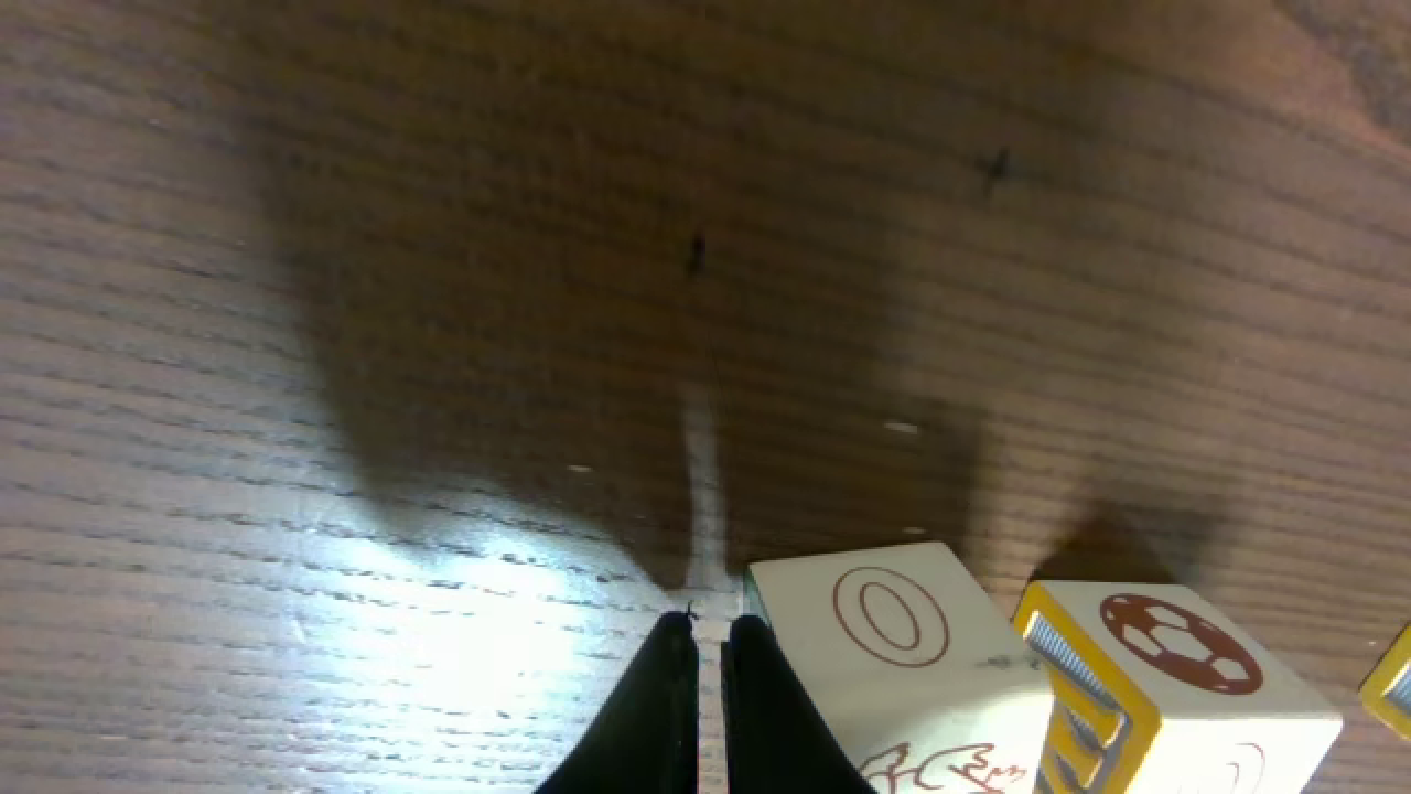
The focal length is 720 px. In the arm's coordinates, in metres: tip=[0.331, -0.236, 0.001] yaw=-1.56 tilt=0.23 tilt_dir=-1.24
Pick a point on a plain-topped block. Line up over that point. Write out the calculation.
Plain-topped block: at (922, 676)
Going straight down, the gripper lands at: (687, 600)
Error right in the image ≈ 0.023 m
Error up in the image ≈ 0.006 m (measured in the arm's xy plane; from this camera angle, the point appears below the landing spot)
Image right, in the arm's axes = (cos(yaw), sin(yaw)) = (cos(-1.56), sin(-1.56)) = (0.011, -1.000)
Image up, in the arm's axes = (-sin(yaw), cos(yaw)) = (1.000, 0.011)
Move = error right × image right + error up × image up = 0.023 × (0.011, -1.000) + 0.006 × (1.000, 0.011) = (0.006, -0.023) m
Target = tip + move = (0.331, -0.236) + (0.006, -0.023) = (0.337, -0.259) m
Length of the move = √(0.006² + (-0.023)²) = 0.024 m
Lined up to begin with (within 0.02 m)? 0.024 ≥ 0.02, so no
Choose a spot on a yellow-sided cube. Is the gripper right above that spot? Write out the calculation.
Yellow-sided cube: at (1187, 715)
Going straight down, the gripper lands at: (687, 600)
Error right in the image ≈ 0.059 m
Error up in the image ≈ -0.004 m
Image right, in the arm's axes = (cos(yaw), sin(yaw)) = (cos(-1.56), sin(-1.56)) = (0.011, -1.000)
Image up, in the arm's axes = (-sin(yaw), cos(yaw)) = (1.000, 0.011)
Move = error right × image right + error up × image up = 0.059 × (0.011, -1.000) + (-0.004) × (1.000, 0.011) = (-0.003, -0.059) m
Target = tip + move = (0.331, -0.236) + (-0.003, -0.059) = (0.328, -0.295) m
Length of the move = √((-0.003)² + (-0.059)²) = 0.059 m
Lined up (within 0.02 m)? 0.059 ≥ 0.02, so no
